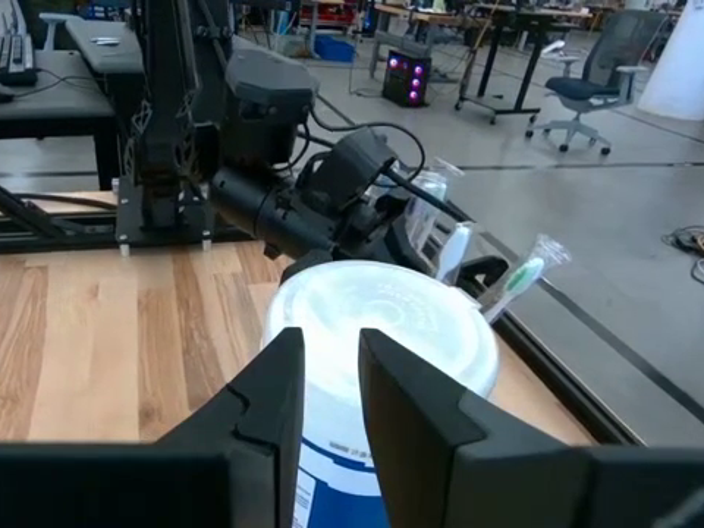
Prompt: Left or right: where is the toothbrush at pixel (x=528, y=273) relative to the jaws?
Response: Right

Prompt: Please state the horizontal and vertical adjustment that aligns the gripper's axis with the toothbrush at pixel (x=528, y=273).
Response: Right: 152 mm and down: 62 mm

